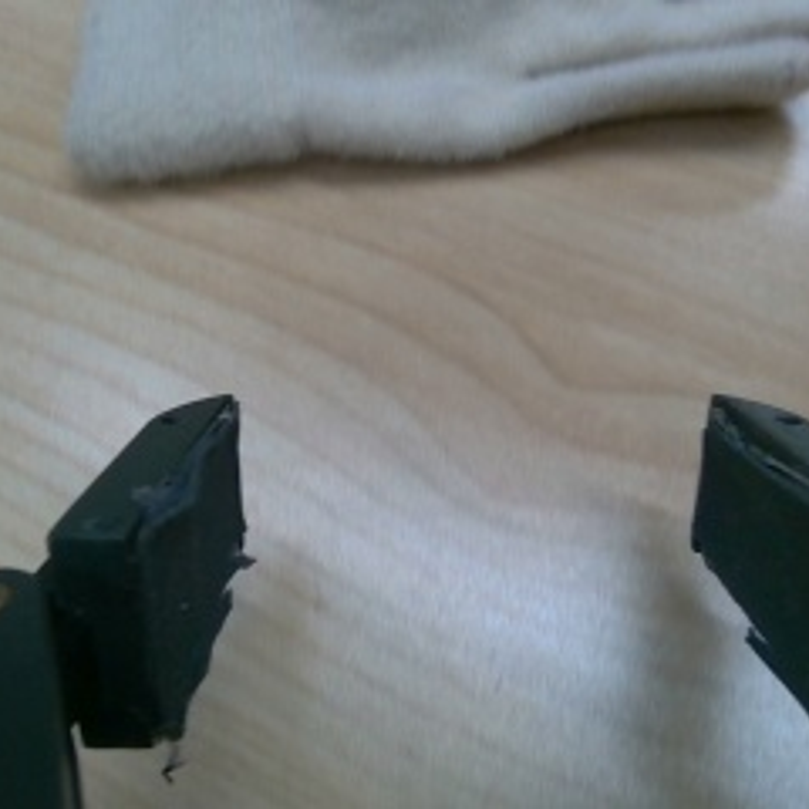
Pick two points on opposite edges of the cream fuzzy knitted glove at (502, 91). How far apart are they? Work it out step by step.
Physical size ≈ 16.2 cm
Endpoints: (75, 91), (803, 91)
Size in pixels = 803 − 75 = 728 px
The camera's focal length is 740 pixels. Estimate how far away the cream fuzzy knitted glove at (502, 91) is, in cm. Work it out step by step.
Distance from the camera = focal length × physical size ÷ size in pixels = 740 × 16.2 ÷ 728 = 16.5 cm
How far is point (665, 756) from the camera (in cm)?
10.4
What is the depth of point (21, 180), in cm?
16.5
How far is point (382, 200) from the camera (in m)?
0.157
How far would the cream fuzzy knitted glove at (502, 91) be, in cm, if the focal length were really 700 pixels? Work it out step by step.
Distance from the camera = focal length × physical size ÷ size in pixels = 700 × 16.2 ÷ 728 = 15.6 cm
